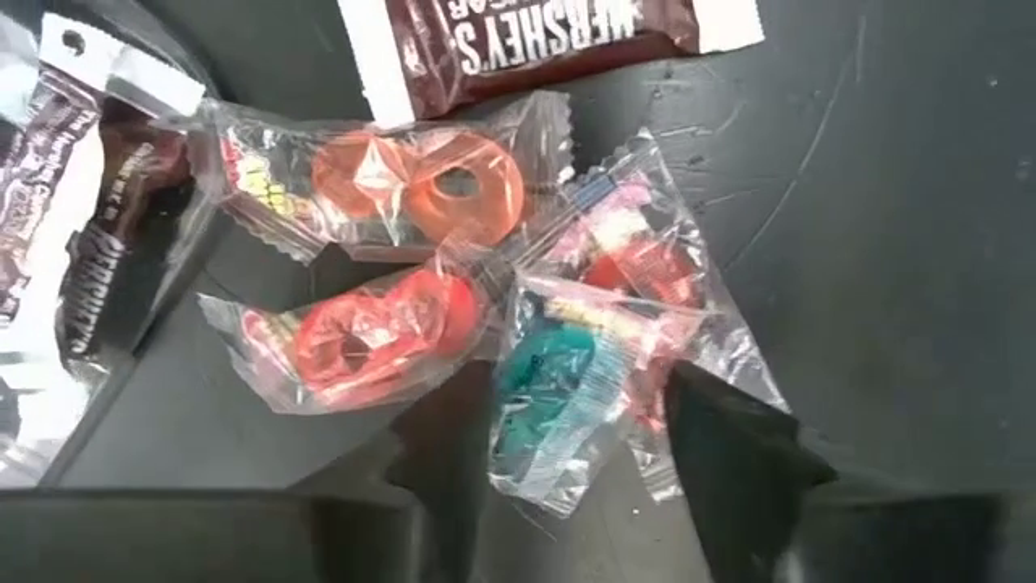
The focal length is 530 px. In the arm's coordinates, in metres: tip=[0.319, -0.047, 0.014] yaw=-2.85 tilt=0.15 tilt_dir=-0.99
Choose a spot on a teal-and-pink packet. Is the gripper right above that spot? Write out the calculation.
Teal-and-pink packet: at (543, 365)
Where the gripper would land: (576, 382)
Offset right in the image ≈ -0.007 m
Offset up in the image ≈ 0.005 m
Image right, in the arm's axes = (cos(yaw), sin(yaw)) = (cos(-2.85), sin(-2.85)) = (-0.958, -0.287)
Image up, in the arm's axes = (-sin(yaw), cos(yaw)) = (0.287, -0.958)
Move = offset right × image right + offset up × image up = -0.007 × (-0.958, -0.287) + 0.005 × (0.287, -0.958) = (0.008, -0.003) m
Goal = tip + move = (0.319, -0.047) + (0.008, -0.003) = (0.327, -0.050) m
Distance to move = √(0.008² + (-0.003)²) = 0.009 m
Lined up (within 0.02 m)? 0.009 < 0.02, so yes
